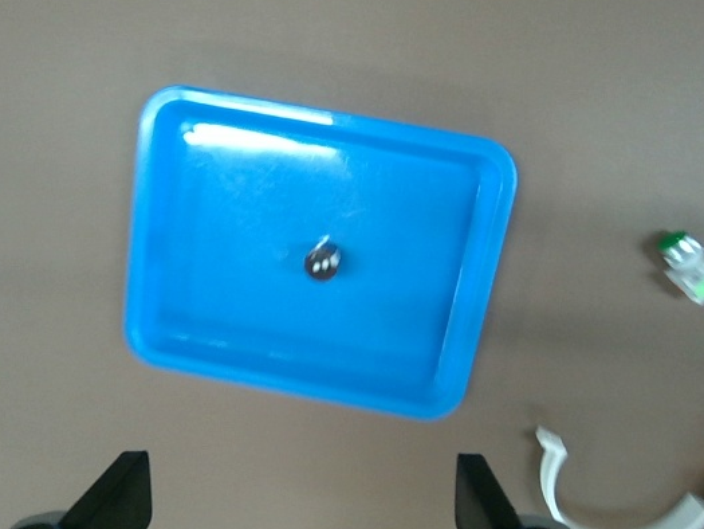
[request] Report the depth value at the point at (358, 516). Answer in a sentence.
[reply] Its depth is about 55.2 centimetres.
[request] Checking: how far is the point at (428, 281) from my camera right now? Tell me briefly.
[reply] Looks like 49.9 centimetres.
[request] Going by depth from the camera, is the point at (326, 505) the nearer one relative to the point at (61, 63)? (Y/N)
[reply] N
